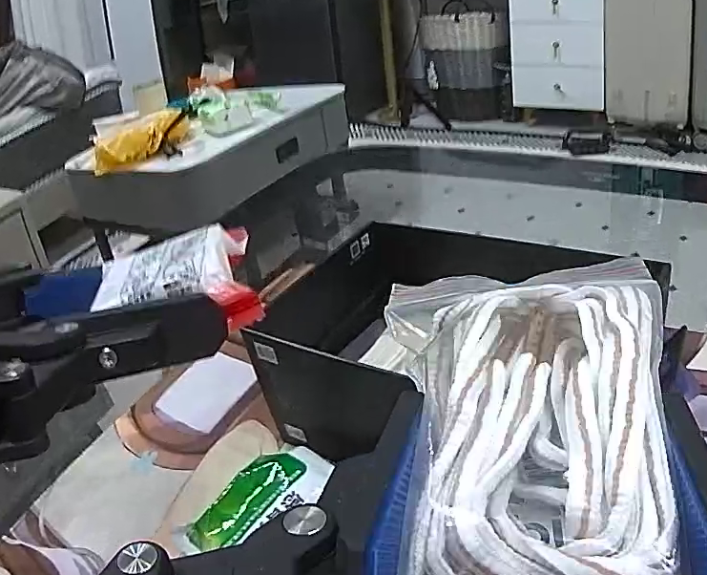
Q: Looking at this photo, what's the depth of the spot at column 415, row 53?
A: 2342 millimeters
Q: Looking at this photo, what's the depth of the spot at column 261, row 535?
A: 84 millimeters
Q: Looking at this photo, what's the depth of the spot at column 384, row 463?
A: 99 millimeters
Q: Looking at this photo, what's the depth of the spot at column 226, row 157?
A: 1190 millimeters
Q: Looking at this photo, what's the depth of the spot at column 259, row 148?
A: 1267 millimeters
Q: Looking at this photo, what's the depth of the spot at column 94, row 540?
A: 272 millimeters
